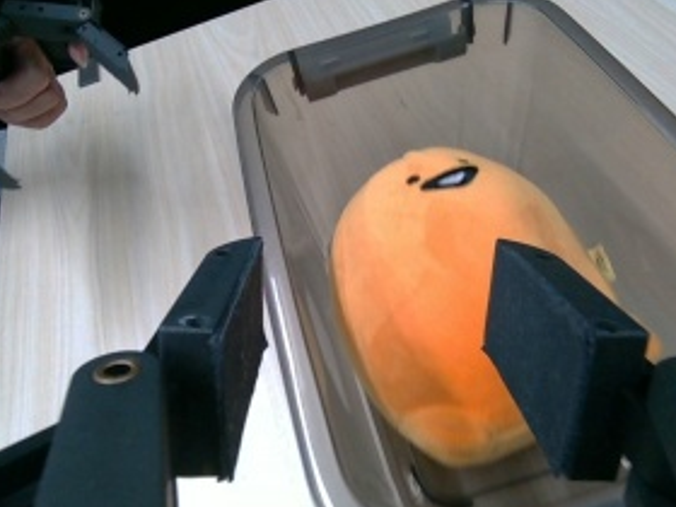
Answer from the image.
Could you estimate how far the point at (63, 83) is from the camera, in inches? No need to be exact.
21 in

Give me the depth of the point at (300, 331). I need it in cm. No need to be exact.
17 cm

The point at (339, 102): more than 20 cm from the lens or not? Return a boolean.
true

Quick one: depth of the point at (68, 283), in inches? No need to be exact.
15 in

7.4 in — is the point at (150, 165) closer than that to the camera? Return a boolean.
false

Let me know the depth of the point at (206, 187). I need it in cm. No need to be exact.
40 cm

